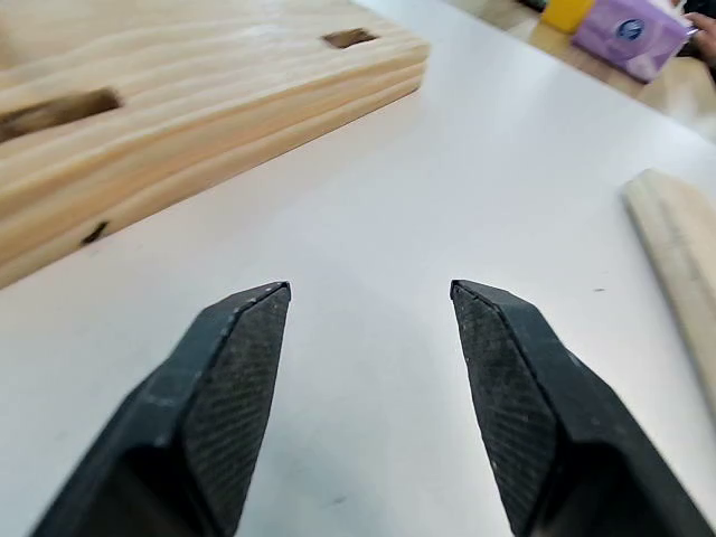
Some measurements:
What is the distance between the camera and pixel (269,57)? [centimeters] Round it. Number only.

18

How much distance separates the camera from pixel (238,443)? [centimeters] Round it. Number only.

7

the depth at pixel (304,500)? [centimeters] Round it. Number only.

9

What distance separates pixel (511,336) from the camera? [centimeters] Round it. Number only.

6

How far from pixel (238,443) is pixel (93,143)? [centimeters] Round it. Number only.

12

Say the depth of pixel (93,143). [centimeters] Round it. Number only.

12

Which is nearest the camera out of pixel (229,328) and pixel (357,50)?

pixel (229,328)

